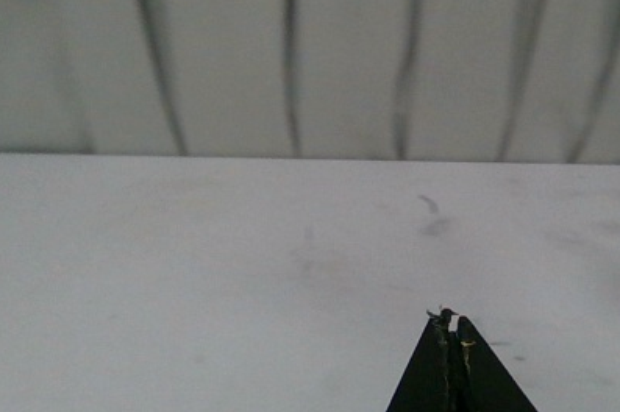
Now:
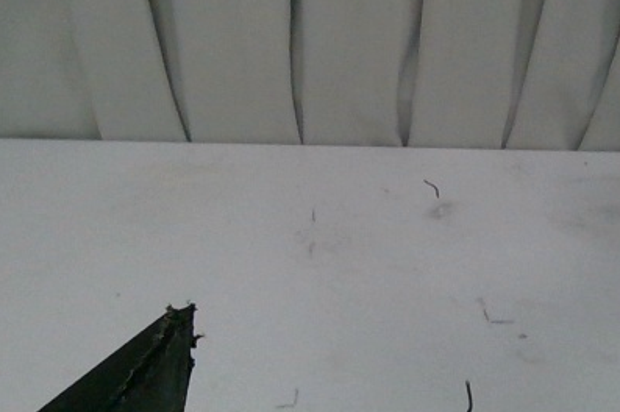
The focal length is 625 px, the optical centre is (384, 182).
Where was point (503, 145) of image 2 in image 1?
[500, 159]
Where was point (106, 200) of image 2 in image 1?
[100, 216]
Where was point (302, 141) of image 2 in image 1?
[298, 155]
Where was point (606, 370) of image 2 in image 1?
[603, 393]
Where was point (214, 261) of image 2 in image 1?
[209, 280]
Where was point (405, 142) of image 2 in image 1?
[401, 156]
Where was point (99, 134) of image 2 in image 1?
[92, 148]
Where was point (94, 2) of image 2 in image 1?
[87, 17]
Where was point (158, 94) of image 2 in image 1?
[152, 108]
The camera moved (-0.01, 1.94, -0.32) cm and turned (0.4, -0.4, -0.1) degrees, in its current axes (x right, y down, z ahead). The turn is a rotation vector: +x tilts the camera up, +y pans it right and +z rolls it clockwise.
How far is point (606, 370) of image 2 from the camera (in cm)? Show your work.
Match in image 1: (603, 393)
Lens distortion: small
With the camera's turn undone = (603, 393) rotated by (-0.4, 0.4, 0.1) degrees = (608, 399)
Parallax in y = 399 - 370 = 29 px
Pixels from centre = 399 - 182 = 217 px
Depth = (focal length · move down - pixels from centre · move ahead) / parallax = (625 · 1.94 - 217 · (-0.32)) / 29 = (1212.5 - (-69.44)) / 29 = 1281.94 / 29 = 44.2 cm
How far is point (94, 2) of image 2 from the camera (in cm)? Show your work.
Match in image 1: (87, 17)
Lens distortion: small
With the camera's turn undone = (87, 17) rotated by (-0.4, 0.4, 0.1) degrees = (93, 22)
Parallax in y = 22 - 2 = 20 px
Pixels from centre = 22 - 182 = -160 px
Depth = (focal length · move down - pixels from centre · move ahead) / parallax = (625 · 1.94 - (-160) · (-0.32)) / 20 = (1212.5 - 51.2) / 20 = 1161.3 / 20 = 58.1 cm
